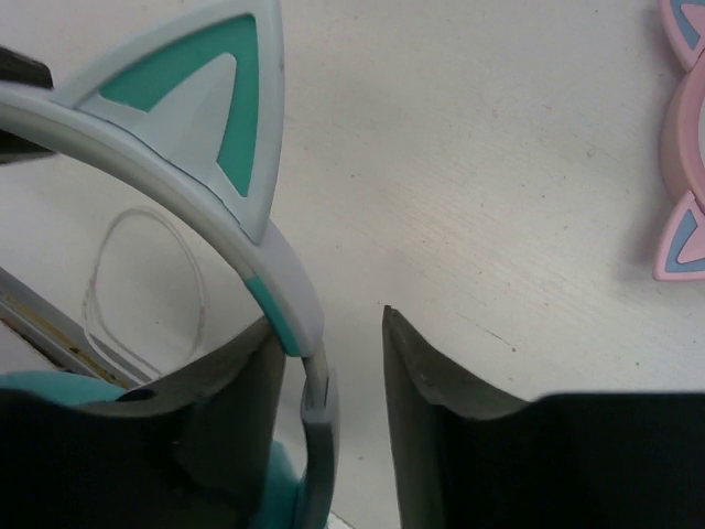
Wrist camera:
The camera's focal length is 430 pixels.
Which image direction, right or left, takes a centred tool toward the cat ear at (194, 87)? left
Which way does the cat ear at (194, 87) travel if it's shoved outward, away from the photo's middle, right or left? left
